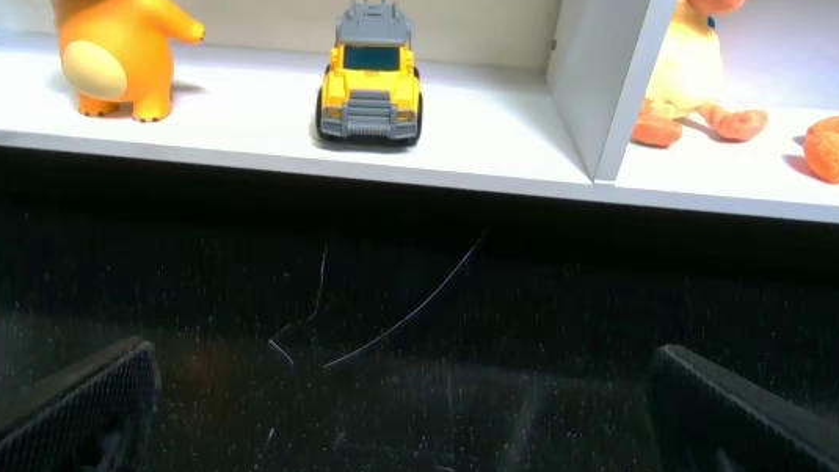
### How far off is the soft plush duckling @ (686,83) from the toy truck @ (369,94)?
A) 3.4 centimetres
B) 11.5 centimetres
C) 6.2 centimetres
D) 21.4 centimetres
D) 21.4 centimetres

